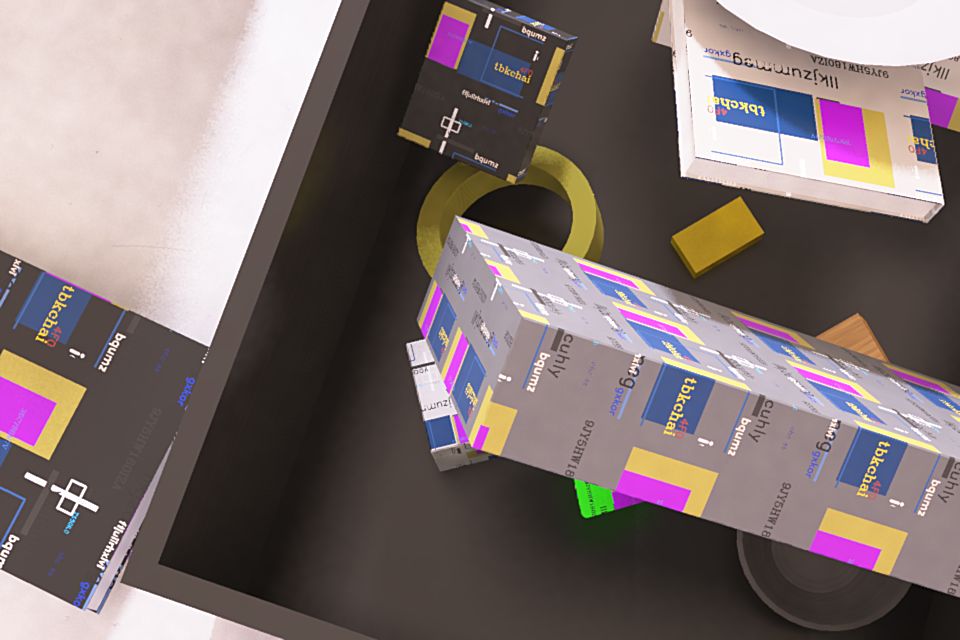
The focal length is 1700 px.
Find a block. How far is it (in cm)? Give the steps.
Pixel: (717, 237)
Opposite edges: (681, 258), (752, 216)
Size in the image = sqrt((752 - 681)**2 + (258 - 216)**2) = 82 px
Actual size ~ 4.9 cm
Distance = focal length * actual size / size in the image = 1700 * 4.9 / 82 = 101.6 cm
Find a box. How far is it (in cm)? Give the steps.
Pixel: (487, 87)
Opposite edges: (457, 160), (514, 12)
Size in the image = sqrt((514 - 457)**2 + (160 - 12)**2) = 159 px
Actual size ~ 8.6 cm
Distance = focal length * actual size / size in the image = 1700 * 8.6 / 159 = 91.9 cm
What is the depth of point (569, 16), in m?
1.060
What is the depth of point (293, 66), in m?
1.064
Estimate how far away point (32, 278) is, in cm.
100.8
